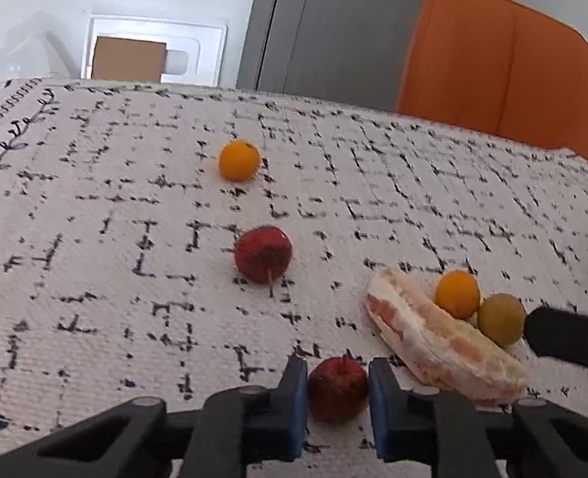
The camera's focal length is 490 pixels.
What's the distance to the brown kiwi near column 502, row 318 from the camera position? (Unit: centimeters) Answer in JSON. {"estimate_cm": 21.0}
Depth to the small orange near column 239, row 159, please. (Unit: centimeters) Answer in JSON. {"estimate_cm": 28.6}
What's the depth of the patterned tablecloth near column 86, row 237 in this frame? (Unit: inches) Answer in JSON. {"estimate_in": 8.7}
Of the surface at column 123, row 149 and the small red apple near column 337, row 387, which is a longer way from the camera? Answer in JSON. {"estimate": "surface at column 123, row 149"}
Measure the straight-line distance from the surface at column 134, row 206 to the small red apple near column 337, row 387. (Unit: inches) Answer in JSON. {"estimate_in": 5.9}
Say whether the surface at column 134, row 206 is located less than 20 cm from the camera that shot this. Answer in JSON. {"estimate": false}
